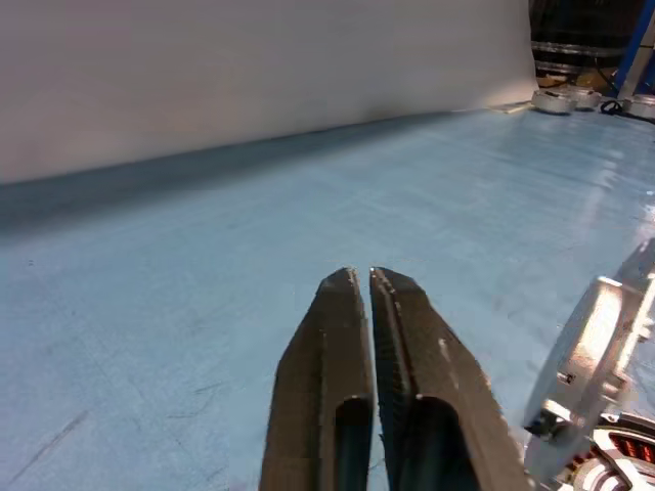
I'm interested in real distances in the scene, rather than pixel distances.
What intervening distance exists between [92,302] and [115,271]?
3.8 centimetres

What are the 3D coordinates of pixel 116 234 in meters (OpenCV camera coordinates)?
(-0.192, -0.011, 0.365)

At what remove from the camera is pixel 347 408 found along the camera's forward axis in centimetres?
6.2

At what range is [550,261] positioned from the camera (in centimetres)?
35.6

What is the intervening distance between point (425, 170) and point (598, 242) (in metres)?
0.225

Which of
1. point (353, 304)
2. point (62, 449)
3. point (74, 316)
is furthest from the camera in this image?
point (74, 316)

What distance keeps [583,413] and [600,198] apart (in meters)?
0.477

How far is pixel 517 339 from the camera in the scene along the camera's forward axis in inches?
10.36

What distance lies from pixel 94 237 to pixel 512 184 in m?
0.478

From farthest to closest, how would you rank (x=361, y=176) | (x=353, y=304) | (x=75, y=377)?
(x=361, y=176)
(x=75, y=377)
(x=353, y=304)

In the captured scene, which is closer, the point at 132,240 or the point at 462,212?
the point at 132,240

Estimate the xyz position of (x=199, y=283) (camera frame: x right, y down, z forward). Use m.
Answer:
(-0.097, 0.028, 0.306)

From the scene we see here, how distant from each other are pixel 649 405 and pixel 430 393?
0.239 meters

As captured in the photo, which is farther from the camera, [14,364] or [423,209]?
[423,209]

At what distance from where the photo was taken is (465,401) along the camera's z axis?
6.2 centimetres

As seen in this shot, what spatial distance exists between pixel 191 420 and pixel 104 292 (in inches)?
5.59

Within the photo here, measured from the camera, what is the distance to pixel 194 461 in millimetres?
185

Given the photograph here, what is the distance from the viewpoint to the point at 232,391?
0.220m

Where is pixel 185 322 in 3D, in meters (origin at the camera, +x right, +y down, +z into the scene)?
(-0.094, 0.051, 0.268)

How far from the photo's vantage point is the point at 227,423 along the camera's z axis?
20.2cm

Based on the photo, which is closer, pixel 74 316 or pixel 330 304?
pixel 330 304

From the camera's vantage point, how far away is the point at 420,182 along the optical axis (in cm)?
50.3

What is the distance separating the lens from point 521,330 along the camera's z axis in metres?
0.270
